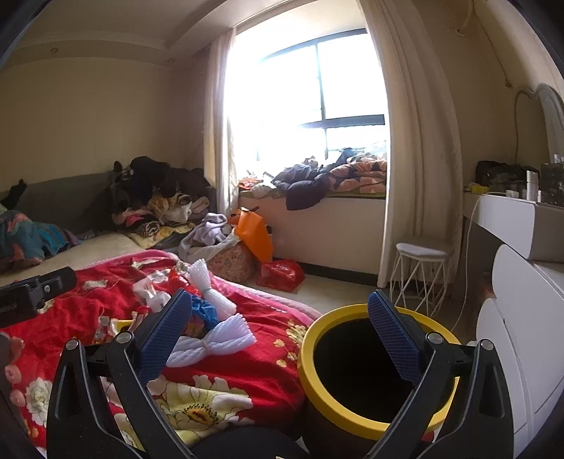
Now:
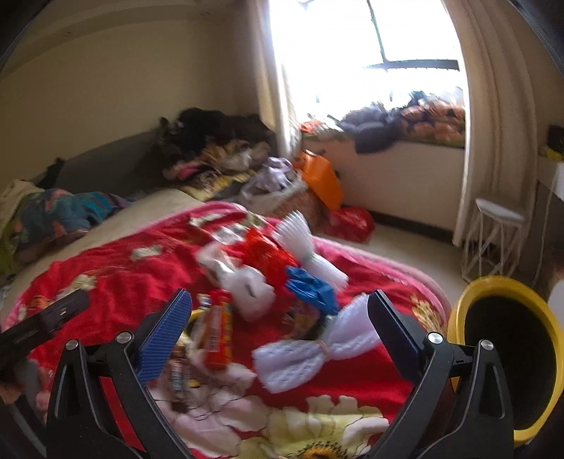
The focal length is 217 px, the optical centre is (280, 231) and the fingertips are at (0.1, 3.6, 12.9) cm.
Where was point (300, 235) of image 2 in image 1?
[200, 273]
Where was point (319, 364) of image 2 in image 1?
[201, 354]
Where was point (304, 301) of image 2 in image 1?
[192, 313]
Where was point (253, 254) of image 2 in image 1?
[172, 288]
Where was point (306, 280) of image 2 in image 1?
[196, 300]
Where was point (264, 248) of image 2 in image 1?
[179, 284]
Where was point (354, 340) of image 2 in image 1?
[226, 341]
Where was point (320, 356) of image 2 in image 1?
[201, 349]
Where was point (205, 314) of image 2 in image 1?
[134, 322]
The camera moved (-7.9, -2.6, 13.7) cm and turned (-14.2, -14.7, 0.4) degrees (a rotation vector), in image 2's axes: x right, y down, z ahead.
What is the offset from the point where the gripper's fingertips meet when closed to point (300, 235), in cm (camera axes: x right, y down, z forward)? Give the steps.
In image 1: (200, 273)
Lens distortion: too large to triangulate
Estimated depth ~ 31.6 cm
Right of the camera = (x - centre x) * depth / focal length = (300 - 280) * 31.6 / 217 = 2.9 cm
Down from the camera = (y - centre y) * depth / focal length = (235 - 231) * 31.6 / 217 = 0.6 cm
From the fingertips = (right, down, depth) - fingertips = (2.9, 0.6, 31.6) - (0.1, 3.6, 12.9) = (2.8, -3.0, 18.7) cm
Between the fingers? no
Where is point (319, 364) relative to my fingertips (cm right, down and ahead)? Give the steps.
In image 1: (201, 354)
Lens distortion: too large to triangulate
Estimated depth ~ 18.2 cm
Right of the camera ~ 3.9 cm
Down from the camera ~ 13.1 cm
From the fingertips = (right, down, depth) - fingertips = (3.9, 13.1, 18.2) - (0.1, 3.6, 12.9) = (3.8, 9.5, 5.3) cm
Between the fingers? no
